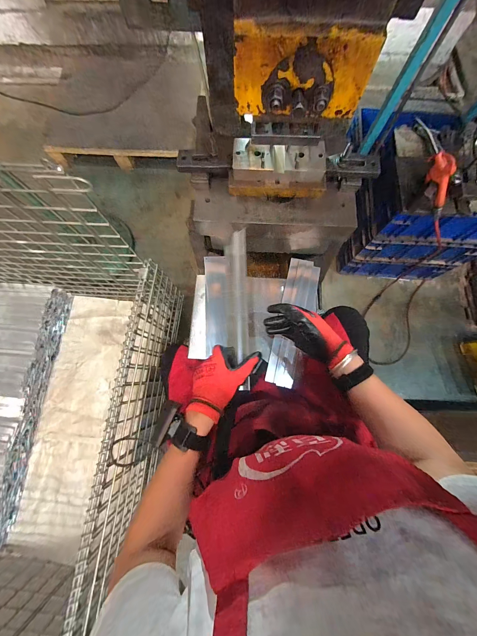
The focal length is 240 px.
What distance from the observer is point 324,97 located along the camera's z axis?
308mm

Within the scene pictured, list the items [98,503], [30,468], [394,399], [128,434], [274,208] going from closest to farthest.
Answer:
[394,399] → [274,208] → [98,503] → [128,434] → [30,468]

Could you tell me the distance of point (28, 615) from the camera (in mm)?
643

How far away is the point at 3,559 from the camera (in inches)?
31.92

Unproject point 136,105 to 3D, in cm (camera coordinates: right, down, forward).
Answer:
(-47.9, -99.7, 112.8)

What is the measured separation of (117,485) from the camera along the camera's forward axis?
668 mm

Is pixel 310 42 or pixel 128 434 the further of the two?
pixel 128 434

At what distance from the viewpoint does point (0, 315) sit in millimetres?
1030

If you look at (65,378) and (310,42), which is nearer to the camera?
(310,42)

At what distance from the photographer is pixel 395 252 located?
1.000 meters

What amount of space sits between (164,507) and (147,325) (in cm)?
55.2

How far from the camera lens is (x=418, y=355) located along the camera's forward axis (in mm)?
1121

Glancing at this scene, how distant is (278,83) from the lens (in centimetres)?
30.5

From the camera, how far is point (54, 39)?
122.6 cm

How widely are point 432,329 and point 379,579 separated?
4.070ft

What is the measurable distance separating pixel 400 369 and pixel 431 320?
0.880 ft

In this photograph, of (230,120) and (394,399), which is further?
(230,120)

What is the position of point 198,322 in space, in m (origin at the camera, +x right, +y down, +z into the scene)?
(-0.103, 0.010, 0.626)

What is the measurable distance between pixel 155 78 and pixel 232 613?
5.311ft

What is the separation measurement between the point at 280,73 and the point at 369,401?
1.545ft

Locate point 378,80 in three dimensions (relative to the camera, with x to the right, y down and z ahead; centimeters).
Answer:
(80.1, -136.2, 136.7)

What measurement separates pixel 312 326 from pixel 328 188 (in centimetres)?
32.9

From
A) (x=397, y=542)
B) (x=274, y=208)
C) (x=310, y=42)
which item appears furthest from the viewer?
(x=274, y=208)
